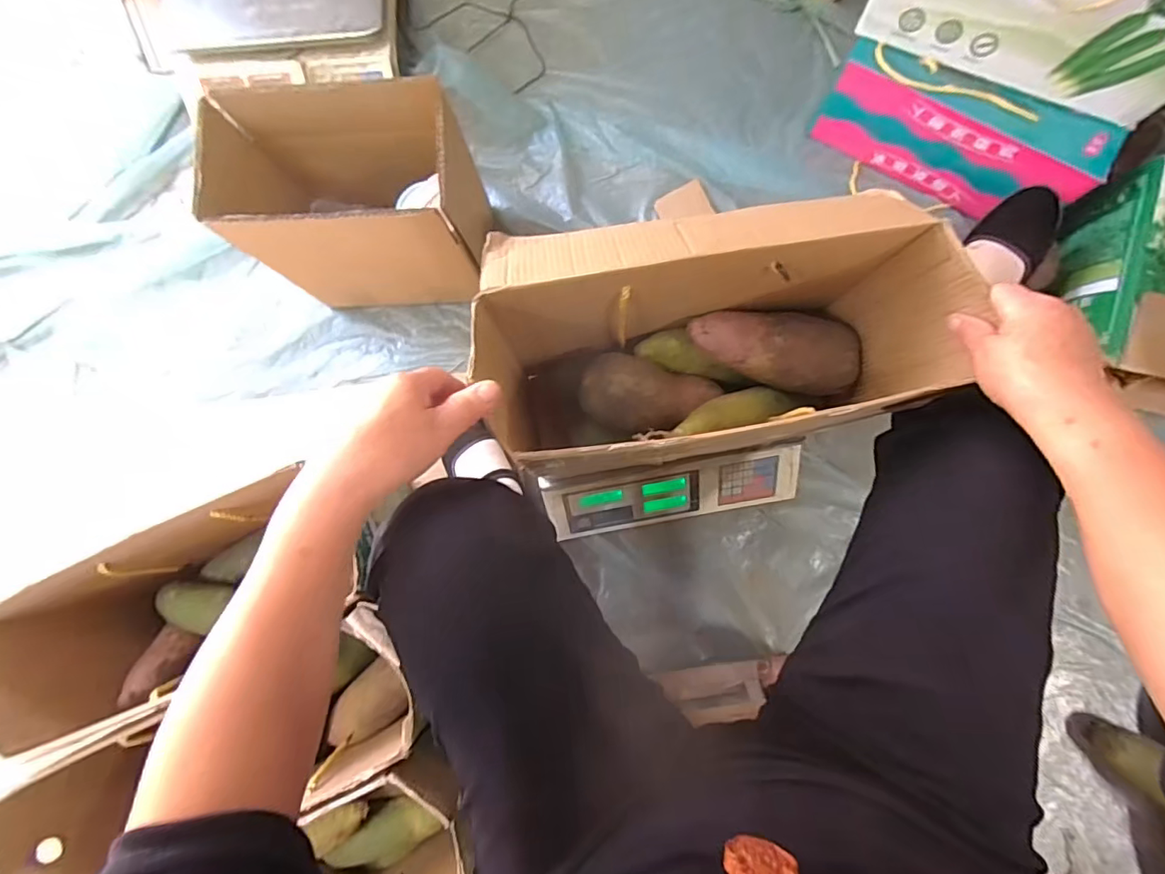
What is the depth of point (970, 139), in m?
0.670
